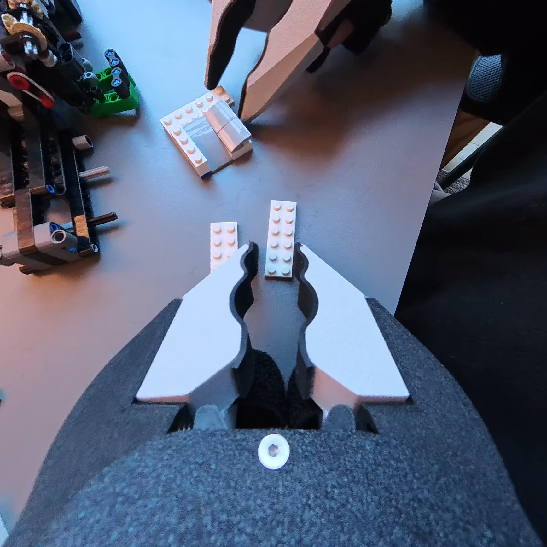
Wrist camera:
the spot at pixel <220, 91> vs the spot at pixel <96, 397> closest:
the spot at pixel <96, 397>
lens-to-spot at pixel <64, 44> distance:
0.143 metres
direct distance the spot at pixel <96, 397>–the spot at pixel <454, 209>:
0.222 metres
estimated 3D distance, the spot at pixel <220, 91> to the spot at pixel <271, 399>:
0.192 metres
